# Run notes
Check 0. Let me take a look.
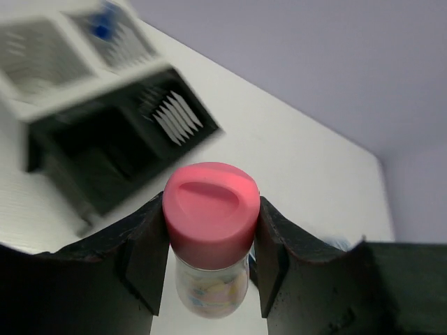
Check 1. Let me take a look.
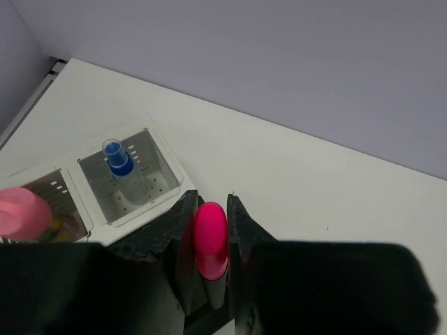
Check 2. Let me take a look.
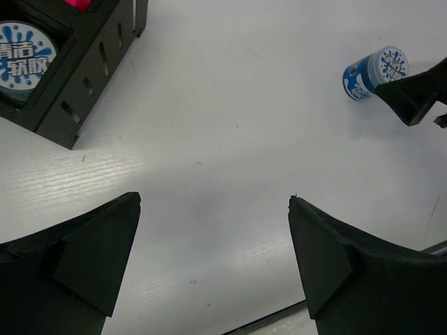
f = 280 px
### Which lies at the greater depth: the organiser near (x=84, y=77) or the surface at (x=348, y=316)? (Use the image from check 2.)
The organiser near (x=84, y=77).

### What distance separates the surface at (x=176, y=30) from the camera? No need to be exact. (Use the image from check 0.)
About 53 centimeters.

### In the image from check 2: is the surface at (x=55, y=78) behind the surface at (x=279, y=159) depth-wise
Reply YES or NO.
NO.

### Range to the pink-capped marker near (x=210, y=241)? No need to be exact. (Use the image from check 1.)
Close to 12 centimeters.

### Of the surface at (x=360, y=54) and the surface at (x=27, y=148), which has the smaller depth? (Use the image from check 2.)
Going with the surface at (x=27, y=148).

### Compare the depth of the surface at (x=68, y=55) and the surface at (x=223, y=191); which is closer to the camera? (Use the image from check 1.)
Should be the surface at (x=223, y=191).

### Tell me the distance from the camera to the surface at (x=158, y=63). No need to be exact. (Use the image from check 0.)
Approximately 34 centimeters.

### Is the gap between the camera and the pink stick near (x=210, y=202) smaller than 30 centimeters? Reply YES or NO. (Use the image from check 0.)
YES.

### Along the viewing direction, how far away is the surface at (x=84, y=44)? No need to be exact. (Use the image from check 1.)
Estimated at 44 centimeters.

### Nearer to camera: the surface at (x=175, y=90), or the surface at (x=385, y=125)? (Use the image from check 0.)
The surface at (x=175, y=90).

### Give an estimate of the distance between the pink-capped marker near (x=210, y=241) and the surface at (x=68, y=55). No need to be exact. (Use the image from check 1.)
Close to 50 centimeters.

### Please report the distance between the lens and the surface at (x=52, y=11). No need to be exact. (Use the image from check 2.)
Looks like 21 centimeters.

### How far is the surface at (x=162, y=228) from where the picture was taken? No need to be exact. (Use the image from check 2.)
It's about 36 centimeters away.

